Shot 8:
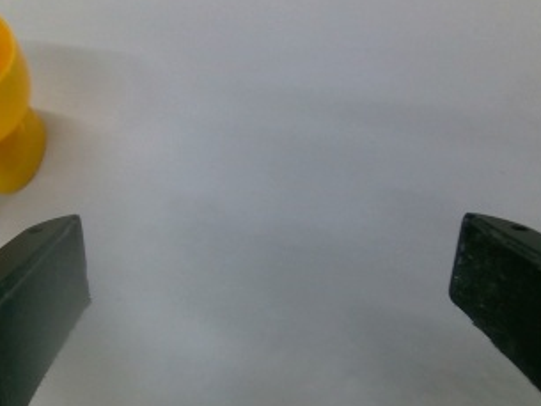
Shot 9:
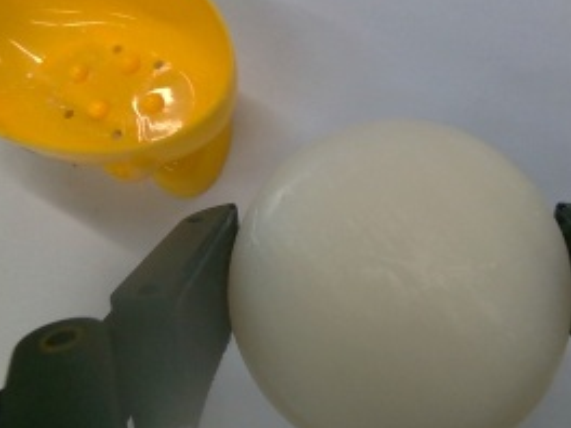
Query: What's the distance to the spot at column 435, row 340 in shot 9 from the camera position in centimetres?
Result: Looks like 7.3 cm.
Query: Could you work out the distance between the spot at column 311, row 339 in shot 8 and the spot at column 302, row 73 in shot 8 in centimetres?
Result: roughly 12.5 cm
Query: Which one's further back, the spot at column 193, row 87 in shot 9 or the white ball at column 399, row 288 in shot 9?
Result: The spot at column 193, row 87 in shot 9 lies farther out.
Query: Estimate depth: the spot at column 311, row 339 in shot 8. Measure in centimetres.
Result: Close to 13.5 cm.
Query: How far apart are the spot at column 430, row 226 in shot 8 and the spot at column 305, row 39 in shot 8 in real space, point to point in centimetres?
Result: Roughly 11.5 cm in a straight line.
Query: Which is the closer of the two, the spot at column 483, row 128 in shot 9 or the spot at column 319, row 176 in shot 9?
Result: The spot at column 319, row 176 in shot 9 is closer.
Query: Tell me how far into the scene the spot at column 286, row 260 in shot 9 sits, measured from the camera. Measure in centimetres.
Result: Looks like 8.1 cm.
